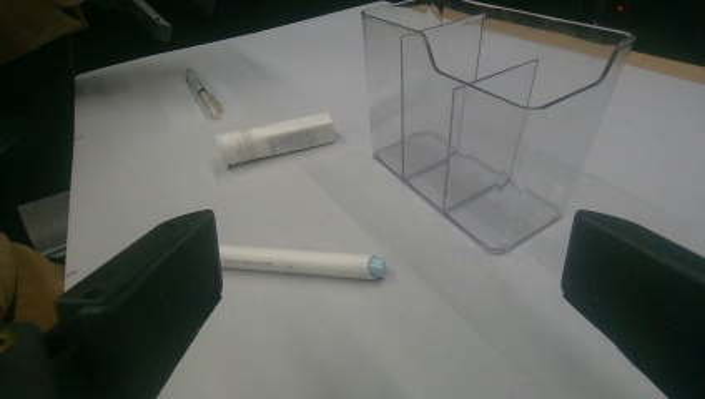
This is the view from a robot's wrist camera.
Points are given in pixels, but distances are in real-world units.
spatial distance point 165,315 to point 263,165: 9 in
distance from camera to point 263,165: 11 in
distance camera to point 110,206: 10 in
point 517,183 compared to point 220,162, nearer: Point 517,183
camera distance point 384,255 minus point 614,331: 5 in
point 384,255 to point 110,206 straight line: 8 in
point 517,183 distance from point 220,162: 9 in
